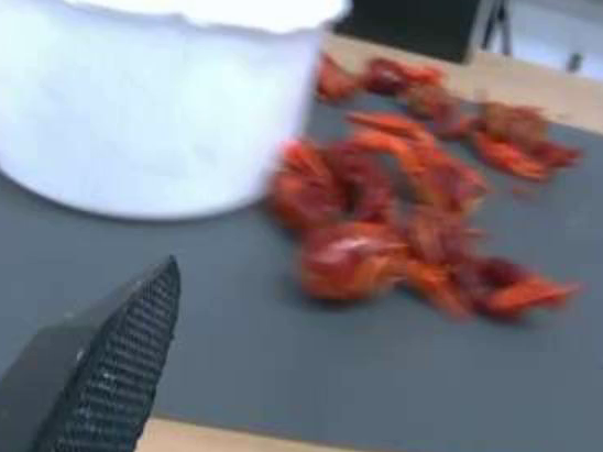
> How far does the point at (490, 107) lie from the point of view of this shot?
From the viewpoint of this photo, the point at (490, 107) is 0.451 m away.
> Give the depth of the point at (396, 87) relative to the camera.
Judging by eye, the point at (396, 87) is 0.513 m from the camera.
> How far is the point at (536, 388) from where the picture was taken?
Judging by eye, the point at (536, 388) is 0.242 m from the camera.
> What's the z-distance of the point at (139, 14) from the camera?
Seen from the camera, the point at (139, 14) lies at a depth of 0.235 m.
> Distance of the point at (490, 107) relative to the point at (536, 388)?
A string stretched from the point at (536, 388) to the point at (490, 107) would measure 0.255 m.
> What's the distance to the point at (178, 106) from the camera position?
From the viewpoint of this photo, the point at (178, 106) is 0.262 m away.
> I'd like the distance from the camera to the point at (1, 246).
Along the camera's viewing axis, the point at (1, 246) is 0.264 m out.
